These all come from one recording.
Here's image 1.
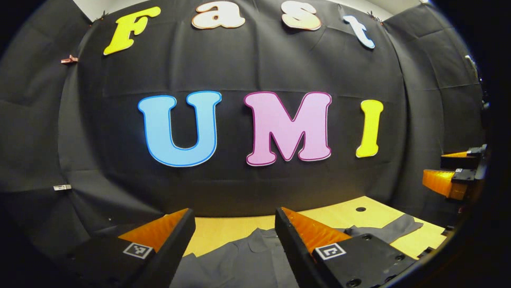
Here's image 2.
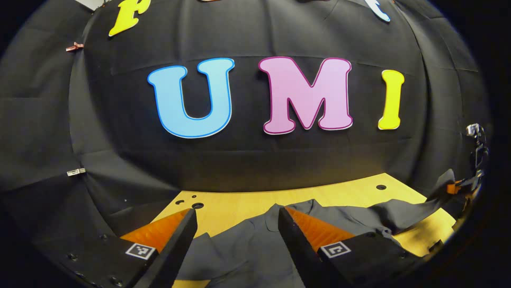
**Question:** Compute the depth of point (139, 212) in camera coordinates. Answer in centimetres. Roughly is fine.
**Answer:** The depth is 65 cm.

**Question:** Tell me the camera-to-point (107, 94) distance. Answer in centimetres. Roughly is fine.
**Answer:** I'd estimate 51 cm.

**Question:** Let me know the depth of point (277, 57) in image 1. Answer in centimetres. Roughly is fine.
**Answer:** 61 cm from the camera.

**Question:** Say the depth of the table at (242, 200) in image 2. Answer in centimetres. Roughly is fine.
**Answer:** Close to 68 cm.

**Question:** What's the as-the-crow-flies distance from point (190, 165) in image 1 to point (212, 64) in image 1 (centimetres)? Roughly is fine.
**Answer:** It comes to 46 cm.

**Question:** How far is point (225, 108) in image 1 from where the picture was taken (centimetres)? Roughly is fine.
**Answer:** Close to 62 cm.

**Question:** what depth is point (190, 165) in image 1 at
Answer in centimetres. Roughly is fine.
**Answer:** Looks like 62 cm.

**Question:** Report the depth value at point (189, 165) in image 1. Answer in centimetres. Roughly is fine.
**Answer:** Maybe 62 cm.

